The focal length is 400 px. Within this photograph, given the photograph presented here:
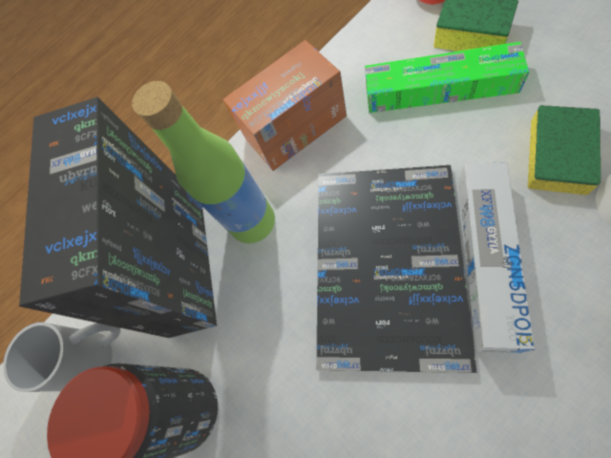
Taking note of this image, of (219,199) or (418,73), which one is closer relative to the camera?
(219,199)

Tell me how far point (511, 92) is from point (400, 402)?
384 millimetres

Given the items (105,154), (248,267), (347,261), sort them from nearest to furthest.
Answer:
(105,154) → (347,261) → (248,267)

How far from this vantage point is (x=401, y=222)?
1.462 ft

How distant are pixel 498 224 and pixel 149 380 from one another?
0.350m

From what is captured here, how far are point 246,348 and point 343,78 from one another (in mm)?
374

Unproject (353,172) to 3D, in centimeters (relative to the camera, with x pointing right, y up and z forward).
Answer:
(5.8, 6.9, 48.0)

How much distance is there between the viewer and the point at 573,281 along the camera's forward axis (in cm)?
40.0

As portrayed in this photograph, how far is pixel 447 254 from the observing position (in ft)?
1.390

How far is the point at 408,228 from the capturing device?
1.450 feet

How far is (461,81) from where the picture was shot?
0.466 meters

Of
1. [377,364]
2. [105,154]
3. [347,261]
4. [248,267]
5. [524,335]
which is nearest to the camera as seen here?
[105,154]

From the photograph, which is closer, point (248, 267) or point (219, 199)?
point (219, 199)

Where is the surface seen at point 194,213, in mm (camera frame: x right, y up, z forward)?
(-133, 19, 476)

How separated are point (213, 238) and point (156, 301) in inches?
6.68

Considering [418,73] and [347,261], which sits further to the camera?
[418,73]

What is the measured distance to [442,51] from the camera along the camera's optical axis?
1.745 feet

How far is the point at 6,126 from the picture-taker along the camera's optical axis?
166.3cm

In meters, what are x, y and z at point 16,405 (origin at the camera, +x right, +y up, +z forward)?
(-0.337, -0.205, 0.463)

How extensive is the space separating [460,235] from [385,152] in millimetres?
137

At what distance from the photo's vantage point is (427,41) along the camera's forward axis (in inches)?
21.34

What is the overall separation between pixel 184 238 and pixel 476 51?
0.407 metres

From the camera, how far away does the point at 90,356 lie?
0.428m
